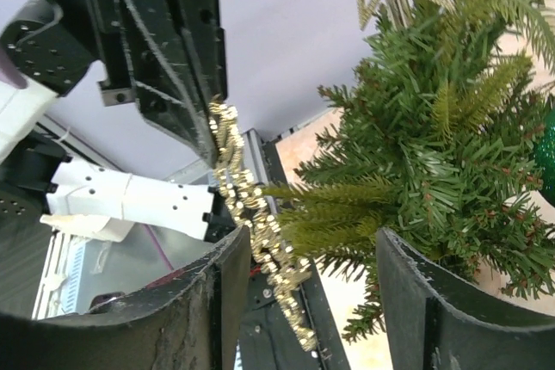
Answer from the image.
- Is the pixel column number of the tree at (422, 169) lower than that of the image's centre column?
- no
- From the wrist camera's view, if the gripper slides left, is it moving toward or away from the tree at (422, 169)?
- away from
